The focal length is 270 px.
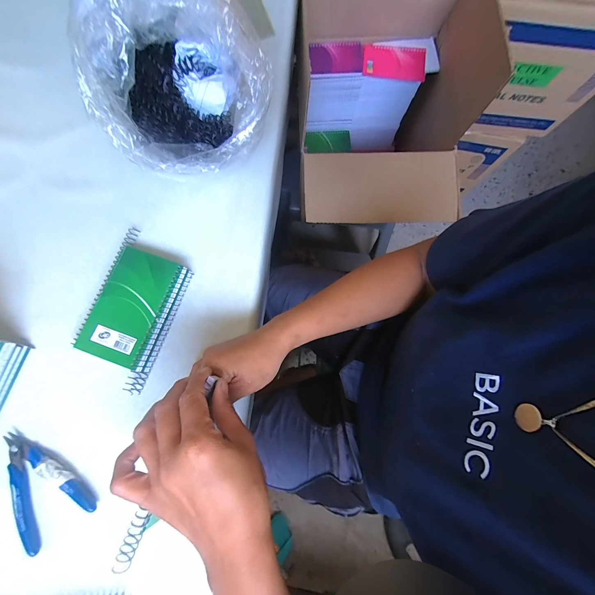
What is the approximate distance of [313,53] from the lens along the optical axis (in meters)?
0.568

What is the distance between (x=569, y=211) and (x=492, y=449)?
17.2 cm

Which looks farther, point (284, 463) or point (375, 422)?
point (284, 463)

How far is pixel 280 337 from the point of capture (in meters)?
0.282

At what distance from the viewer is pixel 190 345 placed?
0.319 m

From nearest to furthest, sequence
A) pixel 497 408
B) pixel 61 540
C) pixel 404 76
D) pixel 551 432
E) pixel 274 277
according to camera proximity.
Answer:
pixel 551 432
pixel 497 408
pixel 61 540
pixel 274 277
pixel 404 76

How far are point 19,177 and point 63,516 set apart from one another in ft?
1.391

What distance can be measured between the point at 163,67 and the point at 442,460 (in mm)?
488

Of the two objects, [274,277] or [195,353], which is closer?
[195,353]

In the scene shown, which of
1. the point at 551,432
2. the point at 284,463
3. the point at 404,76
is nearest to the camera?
the point at 551,432

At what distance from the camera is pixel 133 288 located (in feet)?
1.044

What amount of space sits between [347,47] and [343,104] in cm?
10.0

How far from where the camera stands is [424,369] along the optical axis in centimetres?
25.9

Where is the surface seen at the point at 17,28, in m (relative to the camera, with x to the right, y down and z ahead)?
(-0.437, -0.420, 0.421)

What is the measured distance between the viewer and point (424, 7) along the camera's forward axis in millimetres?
530

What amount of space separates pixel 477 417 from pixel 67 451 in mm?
409

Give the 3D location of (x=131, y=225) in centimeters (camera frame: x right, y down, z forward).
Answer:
(-21.8, -9.5, 35.5)

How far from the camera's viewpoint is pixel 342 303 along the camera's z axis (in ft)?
0.992

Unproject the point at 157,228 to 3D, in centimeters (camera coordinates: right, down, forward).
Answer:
(-18.4, -9.1, 35.4)

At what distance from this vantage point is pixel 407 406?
0.263m

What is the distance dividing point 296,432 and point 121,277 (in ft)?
1.115

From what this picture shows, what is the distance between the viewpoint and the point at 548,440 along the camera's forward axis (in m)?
0.162

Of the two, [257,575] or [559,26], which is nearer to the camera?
[257,575]
